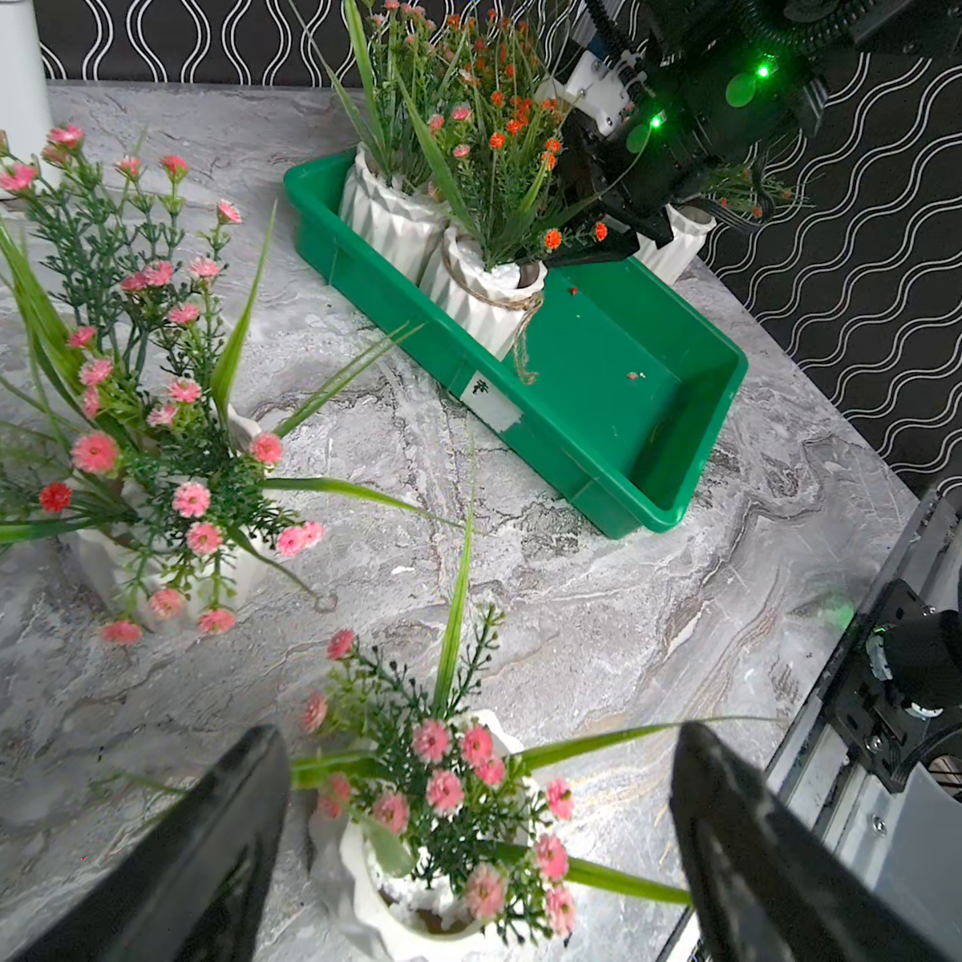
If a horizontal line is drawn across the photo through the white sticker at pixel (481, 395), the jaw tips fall below it.
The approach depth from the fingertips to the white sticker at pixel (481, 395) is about 321 mm.
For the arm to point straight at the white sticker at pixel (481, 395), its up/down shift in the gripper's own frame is 59 mm down.
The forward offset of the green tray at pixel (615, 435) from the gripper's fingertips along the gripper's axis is 379 mm.
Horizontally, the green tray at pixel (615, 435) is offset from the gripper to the right.
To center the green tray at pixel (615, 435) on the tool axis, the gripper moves 119 mm right and 117 mm down.
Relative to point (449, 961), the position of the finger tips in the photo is higher.
